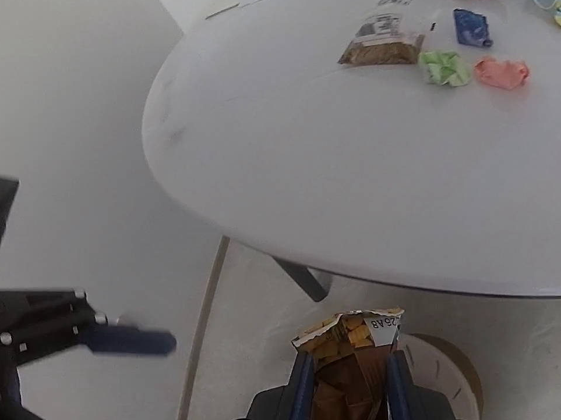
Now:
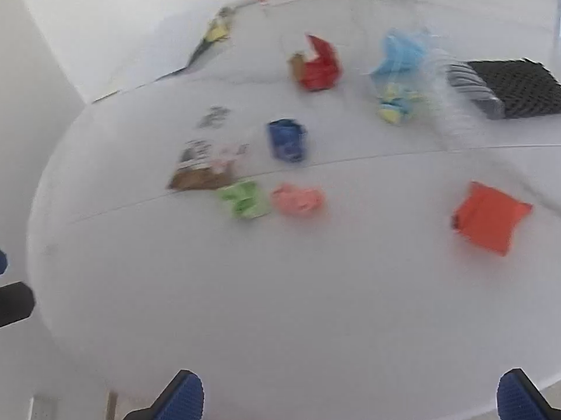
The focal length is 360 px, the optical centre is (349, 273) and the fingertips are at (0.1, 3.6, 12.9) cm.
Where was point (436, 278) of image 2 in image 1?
out of view
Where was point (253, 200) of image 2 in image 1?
[454, 70]
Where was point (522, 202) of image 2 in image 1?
out of view
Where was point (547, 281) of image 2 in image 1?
out of view
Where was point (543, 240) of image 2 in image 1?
out of view
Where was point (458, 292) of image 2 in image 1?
out of view
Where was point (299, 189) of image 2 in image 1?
[504, 62]
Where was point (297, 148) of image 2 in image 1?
[486, 33]
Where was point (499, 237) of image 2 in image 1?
out of view
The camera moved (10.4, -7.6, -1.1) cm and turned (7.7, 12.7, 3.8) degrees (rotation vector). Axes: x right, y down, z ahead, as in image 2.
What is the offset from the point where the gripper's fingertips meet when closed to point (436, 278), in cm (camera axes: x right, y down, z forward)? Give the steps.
Match in image 1: out of view, so can't triangulate
Depth ≈ 25.7 cm
Right of the camera = (x - centre x) · depth / focal length = (436 - 349) · 25.7 / 360 = 6.2 cm
Down from the camera = (y - centre y) · depth / focal length = (278 - 273) · 25.7 / 360 = 0.4 cm
From the fingertips = (right, down, depth) - fingertips = (6.2, 0.4, 25.7) - (0.1, 3.6, 12.9) = (6.1, -3.2, 12.8) cm
Between the fingers? no
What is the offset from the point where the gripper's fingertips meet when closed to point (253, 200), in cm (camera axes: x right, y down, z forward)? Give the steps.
Match in image 1: (454, 70)
Lens distortion: too large to triangulate
Depth ≈ 31.0 cm
Right of the camera ≈ -8.6 cm
Down from the camera ≈ -6.5 cm
From the fingertips = (right, down, depth) - fingertips = (-8.6, -6.5, 31.0) - (0.1, 3.6, 12.9) = (-8.7, -10.1, 18.1) cm
Between the fingers? no
